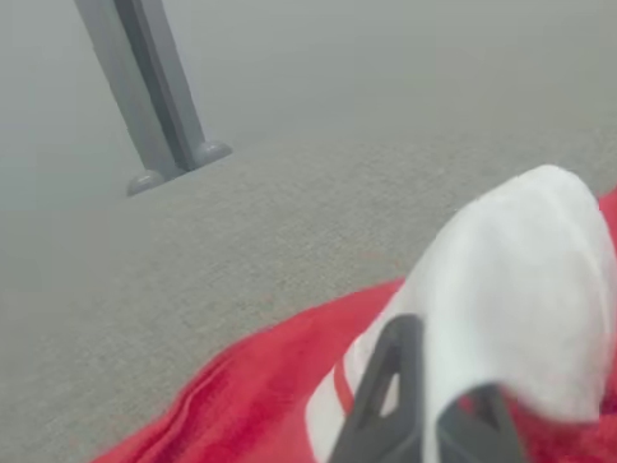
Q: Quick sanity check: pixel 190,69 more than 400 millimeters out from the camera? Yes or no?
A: yes
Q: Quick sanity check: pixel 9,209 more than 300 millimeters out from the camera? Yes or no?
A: yes
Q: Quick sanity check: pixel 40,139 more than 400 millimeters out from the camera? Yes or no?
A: yes
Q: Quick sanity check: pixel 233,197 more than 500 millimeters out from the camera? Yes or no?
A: no
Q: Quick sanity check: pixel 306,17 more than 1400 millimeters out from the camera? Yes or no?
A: no
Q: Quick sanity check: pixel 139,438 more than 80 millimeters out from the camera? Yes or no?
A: yes
